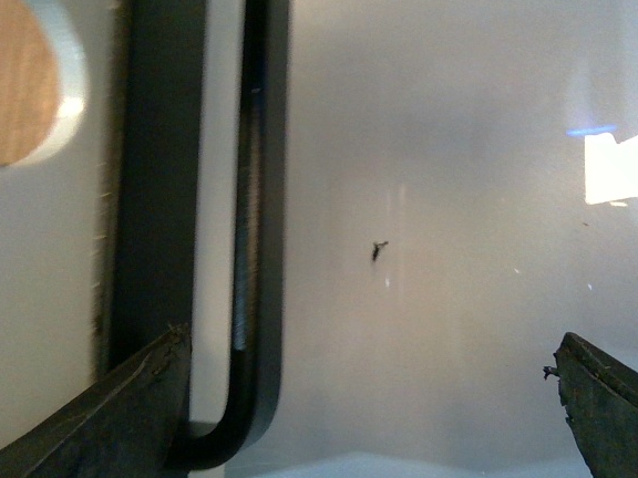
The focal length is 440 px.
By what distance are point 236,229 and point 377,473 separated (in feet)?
0.669

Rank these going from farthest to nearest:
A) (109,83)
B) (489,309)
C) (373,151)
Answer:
1. (373,151)
2. (489,309)
3. (109,83)

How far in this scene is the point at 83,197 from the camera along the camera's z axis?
0.308 feet

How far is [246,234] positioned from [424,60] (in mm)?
219

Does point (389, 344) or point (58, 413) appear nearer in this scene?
point (58, 413)

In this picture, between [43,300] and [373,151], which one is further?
[373,151]

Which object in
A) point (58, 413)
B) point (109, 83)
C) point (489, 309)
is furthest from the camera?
point (489, 309)

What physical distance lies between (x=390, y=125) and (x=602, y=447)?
222 mm

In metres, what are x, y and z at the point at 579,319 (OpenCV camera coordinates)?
(0.134, 0.041, 0.220)

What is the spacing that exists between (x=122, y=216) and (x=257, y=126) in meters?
0.037

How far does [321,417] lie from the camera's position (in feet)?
0.865

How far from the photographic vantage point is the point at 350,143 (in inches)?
11.10

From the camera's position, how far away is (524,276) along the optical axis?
23.3cm

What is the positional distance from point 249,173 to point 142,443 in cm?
6.0

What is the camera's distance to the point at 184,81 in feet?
0.354

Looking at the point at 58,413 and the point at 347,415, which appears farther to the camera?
the point at 347,415

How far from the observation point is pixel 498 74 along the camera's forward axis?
25.5 cm

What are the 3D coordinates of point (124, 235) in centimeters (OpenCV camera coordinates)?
(-4.3, -0.1, 9.8)

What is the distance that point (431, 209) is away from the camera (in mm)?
257

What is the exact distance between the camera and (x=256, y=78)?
0.350 ft

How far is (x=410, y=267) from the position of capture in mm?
256

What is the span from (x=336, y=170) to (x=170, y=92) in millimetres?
183

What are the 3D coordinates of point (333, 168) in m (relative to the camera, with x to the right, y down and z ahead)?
(0.010, -0.045, 0.283)
